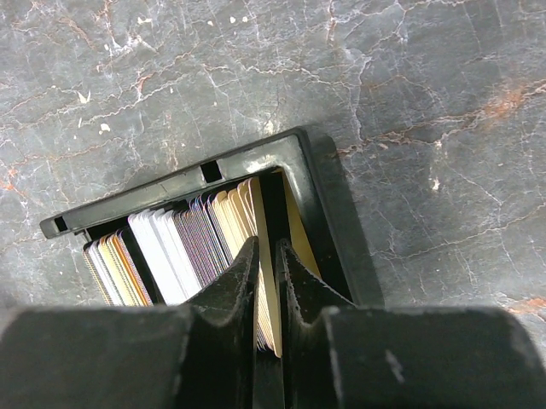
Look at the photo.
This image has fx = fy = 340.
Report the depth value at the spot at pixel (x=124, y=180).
9.4 in
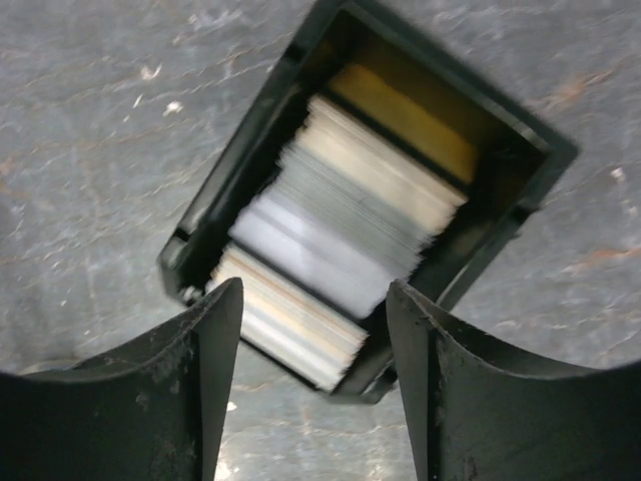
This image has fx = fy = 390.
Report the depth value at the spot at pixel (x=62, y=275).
10.4 in
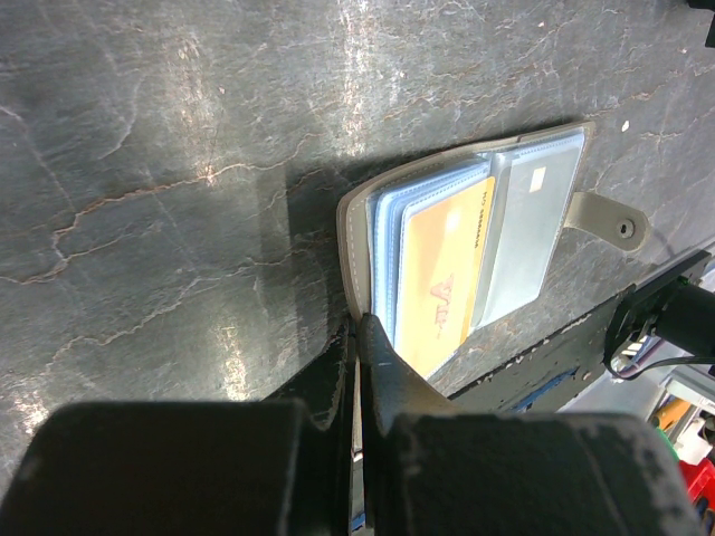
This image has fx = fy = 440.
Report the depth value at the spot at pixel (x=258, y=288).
5.6 in
